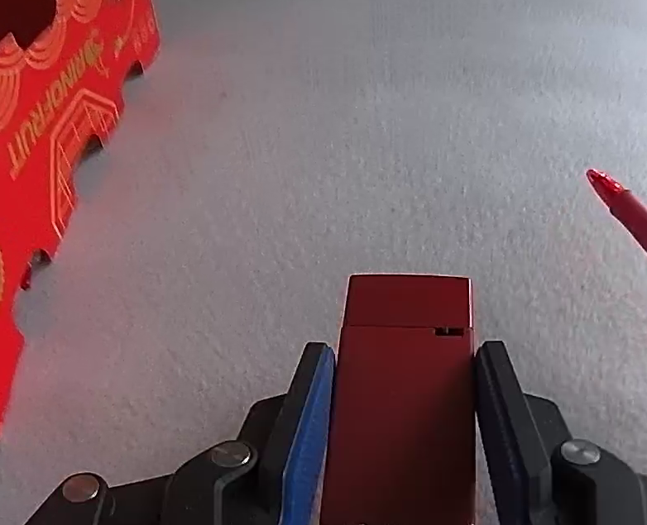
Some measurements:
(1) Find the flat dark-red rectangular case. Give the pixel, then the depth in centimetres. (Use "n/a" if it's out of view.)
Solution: <404, 411>, 11.3 centimetres
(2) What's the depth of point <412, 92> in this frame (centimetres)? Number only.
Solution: 25.2
